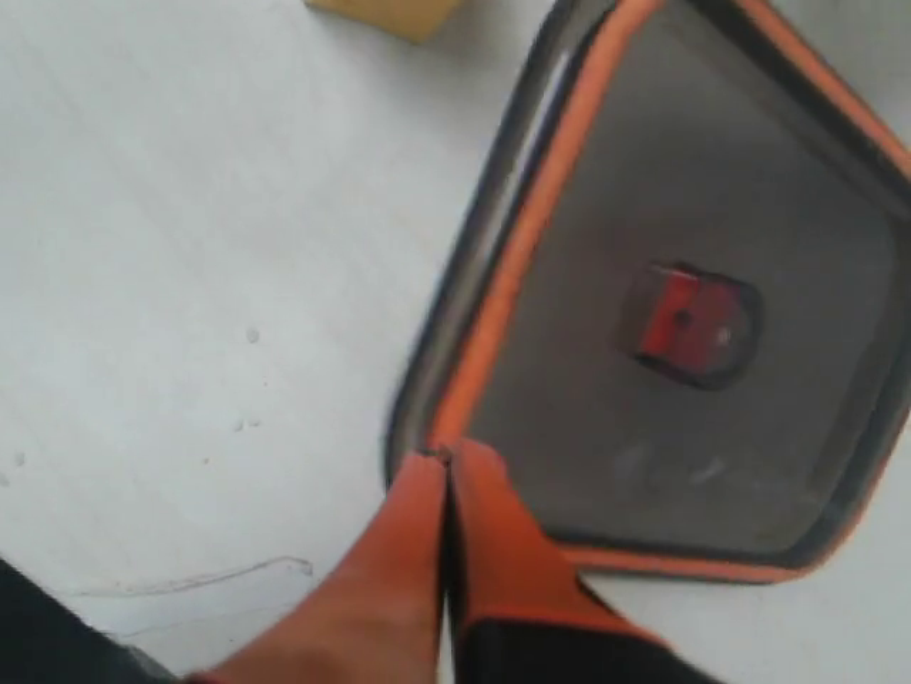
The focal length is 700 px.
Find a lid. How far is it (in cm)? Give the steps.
Pixel: (568, 285)
Edge pixels: (589, 569), (796, 32)
Size in pixels = √((796 - 589)² + (569 - 32)²) = 576 px
Actual size ≈ 19.1 cm
Distance = focal length · actual size / size in pixels = 700 · 19.1 / 576 = 23.2 cm
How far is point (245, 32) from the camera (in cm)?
17.3
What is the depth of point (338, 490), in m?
0.22
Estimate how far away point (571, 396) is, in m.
0.23
